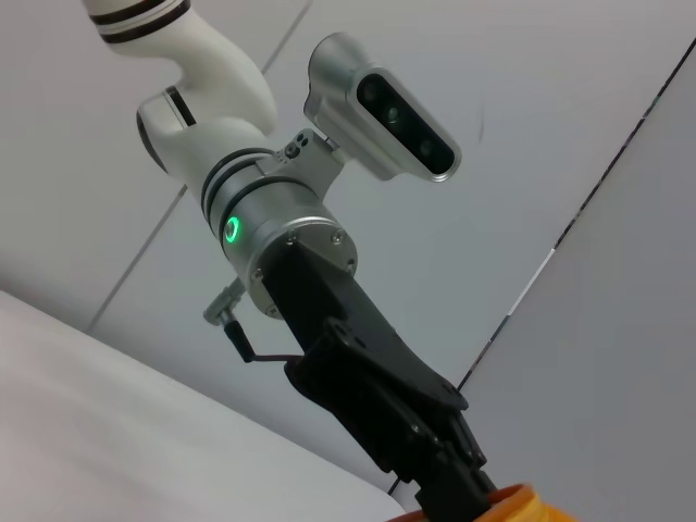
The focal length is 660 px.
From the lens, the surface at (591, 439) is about 66.0 centimetres away.
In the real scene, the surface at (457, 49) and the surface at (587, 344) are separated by 35.9 centimetres, point to point.
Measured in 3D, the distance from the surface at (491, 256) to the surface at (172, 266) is 38.2 centimetres.
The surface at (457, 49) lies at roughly 74.9 centimetres from the camera.
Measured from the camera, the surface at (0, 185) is 64.7 centimetres away.
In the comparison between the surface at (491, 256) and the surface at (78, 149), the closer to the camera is the surface at (78, 149).
